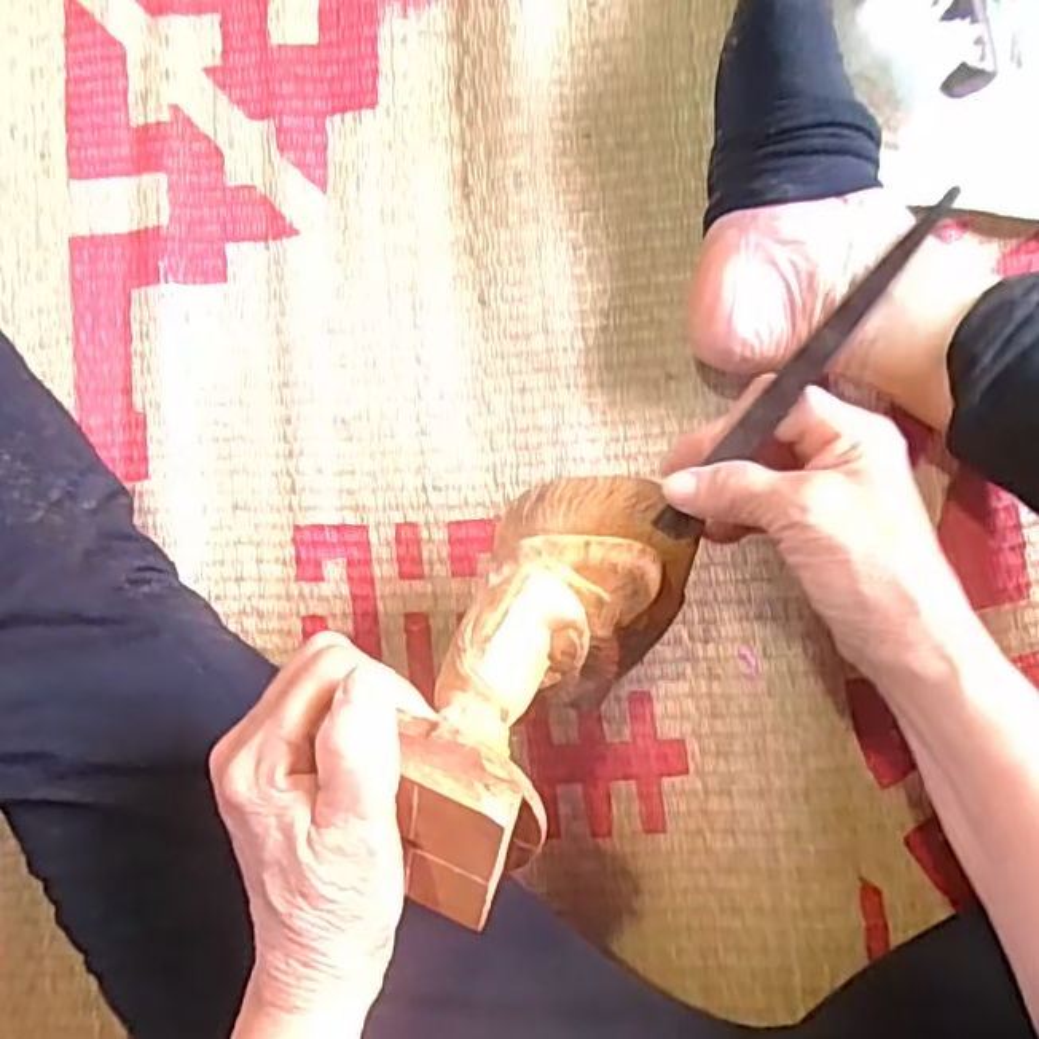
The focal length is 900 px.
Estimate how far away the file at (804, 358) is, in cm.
33.8
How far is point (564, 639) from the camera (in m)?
0.319
